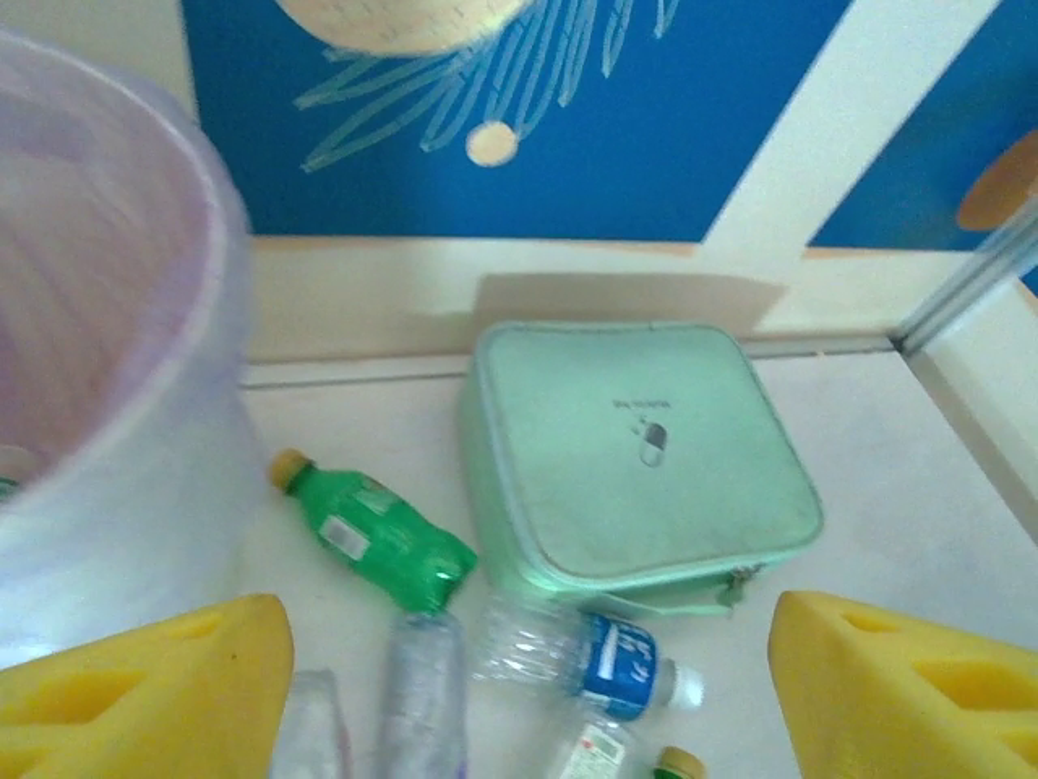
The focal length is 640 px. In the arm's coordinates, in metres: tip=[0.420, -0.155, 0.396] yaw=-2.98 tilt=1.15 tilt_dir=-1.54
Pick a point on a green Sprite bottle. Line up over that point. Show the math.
Green Sprite bottle: at (359, 518)
Going straight down, the gripper lands: below the image
Error right in the image ≈ -0.032 m
Error up in the image ≈ 0.172 m
Image right, in the arm's axes = (cos(yaw), sin(yaw)) = (cos(-2.98), sin(-2.98)) = (-0.987, -0.161)
Image up, in the arm's axes = (-sin(yaw), cos(yaw)) = (0.161, -0.987)
Move = error right × image right + error up × image up = -0.032 × (-0.987, -0.161) + 0.172 × (0.161, -0.987) = (0.059, -0.165) m
New position = tip + move = (0.420, -0.155) + (0.059, -0.165) = (0.479, -0.320) m
Distance to move = √(0.059² + (-0.165)²) = 0.175 m
Lined up before the move (within 0.02 m)? 0.175 ≥ 0.02, so no
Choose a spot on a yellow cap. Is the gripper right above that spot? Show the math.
Yellow cap: at (289, 461)
Going straight down, the gripper lands: below the image
Error right in the image ≈ -0.087 m
Error up in the image ≈ 0.217 m
Image right, in the arm's axes = (cos(yaw), sin(yaw)) = (cos(-2.98), sin(-2.98)) = (-0.987, -0.161)
Image up, in the arm's axes = (-sin(yaw), cos(yaw)) = (0.161, -0.987)
Move = error right × image right + error up × image up = -0.087 × (-0.987, -0.161) + 0.217 × (0.161, -0.987) = (0.121, -0.200) m
New position = tip + move = (0.420, -0.155) + (0.121, -0.200) = (0.541, -0.355) m
Distance to move = √(0.121² + (-0.200)²) = 0.234 m
Lined up (within 0.02 m)? 0.234 ≥ 0.02, so no
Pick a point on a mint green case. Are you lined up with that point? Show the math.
Mint green case: at (636, 474)
Going straight down, the gripper lands: below the image
Error right in the image ≈ 0.162 m
Error up in the image ≈ 0.218 m
Image right, in the arm's axes = (cos(yaw), sin(yaw)) = (cos(-2.98), sin(-2.98)) = (-0.987, -0.161)
Image up, in the arm's axes = (-sin(yaw), cos(yaw)) = (0.161, -0.987)
Move = error right × image right + error up × image up = 0.162 × (-0.987, -0.161) + 0.218 × (0.161, -0.987) = (-0.125, -0.241) m
New position = tip + move = (0.420, -0.155) + (-0.125, -0.241) = (0.295, -0.396) m
Distance to move = √((-0.125)² + (-0.241)²) = 0.271 m
Lined up (within 0.02 m)? 0.271 ≥ 0.02, so no
